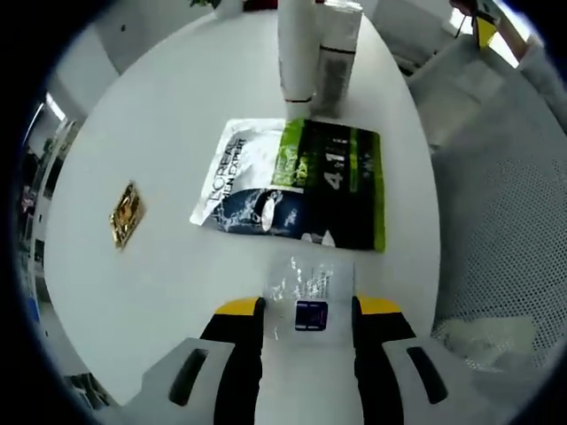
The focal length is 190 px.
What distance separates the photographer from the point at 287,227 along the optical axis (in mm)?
142

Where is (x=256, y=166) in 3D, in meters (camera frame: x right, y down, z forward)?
(-0.039, -0.045, 0.157)

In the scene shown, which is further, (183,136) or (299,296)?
(183,136)

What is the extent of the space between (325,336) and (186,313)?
0.385 feet

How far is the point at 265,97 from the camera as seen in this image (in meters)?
0.187

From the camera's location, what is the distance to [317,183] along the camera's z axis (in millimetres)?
151

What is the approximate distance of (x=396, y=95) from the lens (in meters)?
0.193

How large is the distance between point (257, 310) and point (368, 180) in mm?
132

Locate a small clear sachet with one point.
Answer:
[306,297]

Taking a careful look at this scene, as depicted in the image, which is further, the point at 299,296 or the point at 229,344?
the point at 299,296

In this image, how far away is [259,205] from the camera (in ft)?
0.483

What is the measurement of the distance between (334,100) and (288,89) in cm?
4.6

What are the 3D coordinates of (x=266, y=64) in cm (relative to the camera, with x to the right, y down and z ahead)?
(-5.5, -24.1, 21.5)

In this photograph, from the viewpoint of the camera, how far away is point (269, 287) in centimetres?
13.2

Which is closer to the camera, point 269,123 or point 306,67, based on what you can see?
point 306,67

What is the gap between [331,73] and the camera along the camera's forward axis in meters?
0.120

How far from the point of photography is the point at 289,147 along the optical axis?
0.161 m

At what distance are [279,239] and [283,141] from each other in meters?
0.090
